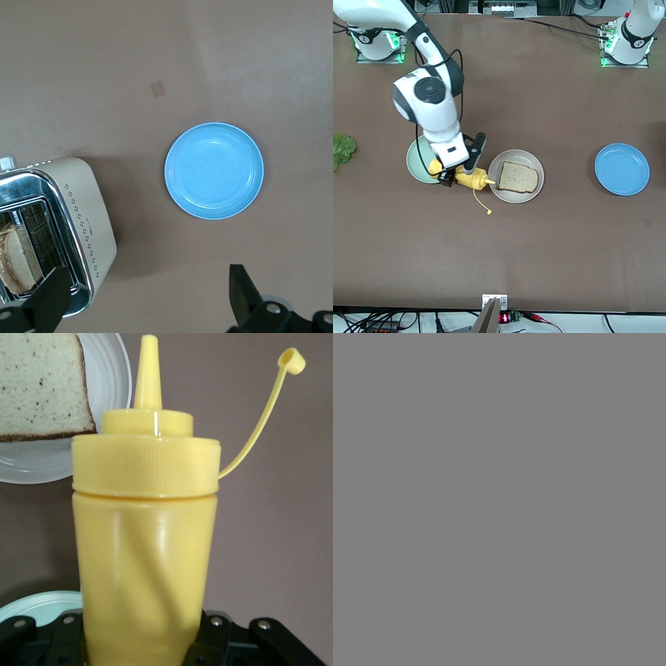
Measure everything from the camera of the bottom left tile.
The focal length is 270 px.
Work out how far the toast at pixel column 27, row 388 is from the camera's viewpoint. Answer: 25.5 cm
pixel column 329, row 385 vs pixel column 212, row 505, which is further away Answer: Pixel column 329, row 385
Determine whether the bottle at pixel column 145, row 541 is located at a distance greater than 10 cm from the camera. Answer: No
what is distance of pixel column 280, row 570 to the camera Answer: 35.6 cm
